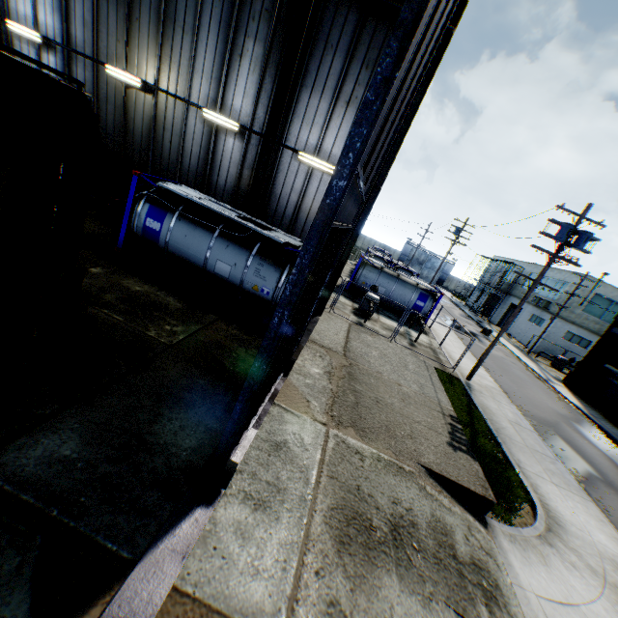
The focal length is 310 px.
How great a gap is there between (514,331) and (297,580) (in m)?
45.8

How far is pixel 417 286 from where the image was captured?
24.0m

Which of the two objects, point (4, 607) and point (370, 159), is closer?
point (4, 607)

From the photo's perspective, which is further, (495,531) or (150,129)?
(150,129)

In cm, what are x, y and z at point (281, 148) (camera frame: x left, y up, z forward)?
(111, 646, 1242)

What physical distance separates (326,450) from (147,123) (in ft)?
49.3

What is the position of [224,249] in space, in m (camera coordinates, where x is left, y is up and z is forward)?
(2.97, 2.09, 10.87)

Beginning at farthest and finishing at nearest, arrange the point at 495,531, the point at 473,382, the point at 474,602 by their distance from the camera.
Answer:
the point at 473,382
the point at 495,531
the point at 474,602

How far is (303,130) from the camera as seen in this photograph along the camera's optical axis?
1193 cm

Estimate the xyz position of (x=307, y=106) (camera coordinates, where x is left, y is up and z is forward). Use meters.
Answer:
(0.05, 7.55, 11.54)

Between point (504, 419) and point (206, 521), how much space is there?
14.2 meters

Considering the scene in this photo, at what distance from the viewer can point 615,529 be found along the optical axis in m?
9.53

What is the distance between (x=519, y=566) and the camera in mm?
6672

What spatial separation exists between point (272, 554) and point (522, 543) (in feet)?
21.9

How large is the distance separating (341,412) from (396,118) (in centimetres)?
688

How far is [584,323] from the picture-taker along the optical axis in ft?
112

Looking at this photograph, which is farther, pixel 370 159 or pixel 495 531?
pixel 495 531

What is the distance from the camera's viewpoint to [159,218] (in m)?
11.1

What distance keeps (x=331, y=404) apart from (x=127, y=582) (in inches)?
221

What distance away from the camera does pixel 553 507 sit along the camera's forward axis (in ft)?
30.3

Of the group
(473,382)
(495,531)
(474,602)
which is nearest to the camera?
(474,602)

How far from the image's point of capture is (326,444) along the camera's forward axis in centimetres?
685

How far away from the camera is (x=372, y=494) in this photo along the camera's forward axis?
6.09 metres
